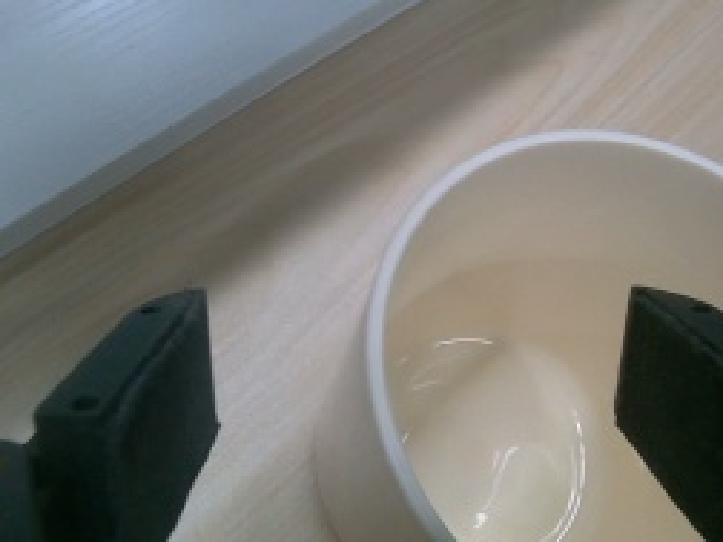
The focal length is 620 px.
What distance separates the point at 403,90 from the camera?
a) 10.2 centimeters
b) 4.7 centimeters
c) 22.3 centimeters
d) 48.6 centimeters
c
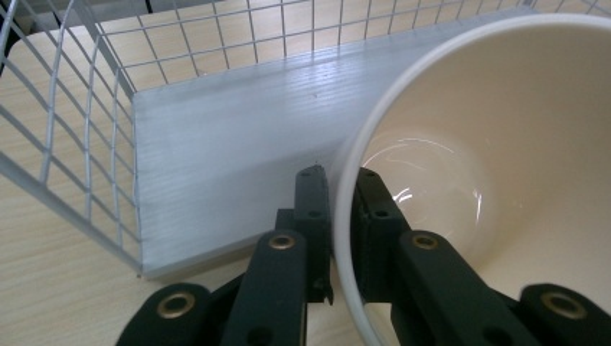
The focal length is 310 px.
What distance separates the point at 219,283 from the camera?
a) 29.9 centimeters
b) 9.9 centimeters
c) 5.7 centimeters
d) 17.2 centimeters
d
